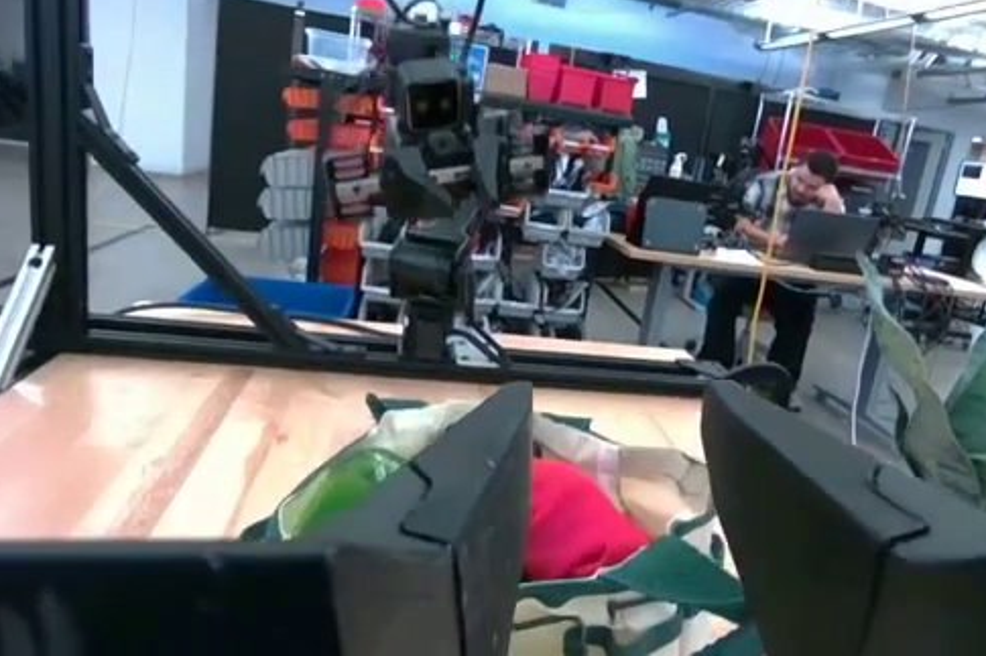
Q1. Say the move that gets the fingers lined up with the bag at (651, 608).
(a) right 0.02 meters / up 0.13 meters
(b) left 0.02 meters / up 0.13 meters
(c) left 0.02 meters / down 0.13 meters
(d) right 0.02 meters / down 0.13 meters
A1. (d) right 0.02 meters / down 0.13 meters

Q2. How much does the wrist need to advance for the fingertips to be even with the bag at (651, 608)?
(a) 0.64 meters
(b) 0.33 meters
(c) 0.08 meters
(d) 0.17 meters
A2. (c) 0.08 meters

